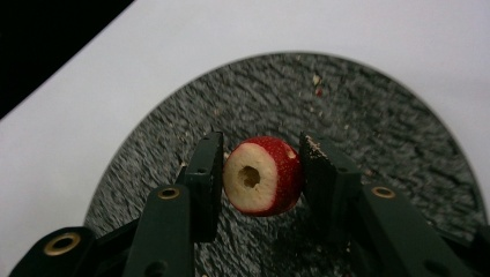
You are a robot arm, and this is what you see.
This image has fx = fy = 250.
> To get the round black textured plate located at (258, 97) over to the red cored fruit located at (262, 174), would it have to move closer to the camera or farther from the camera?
closer
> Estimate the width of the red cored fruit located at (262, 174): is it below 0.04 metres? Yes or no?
yes
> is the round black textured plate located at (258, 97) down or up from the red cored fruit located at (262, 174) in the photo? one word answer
up
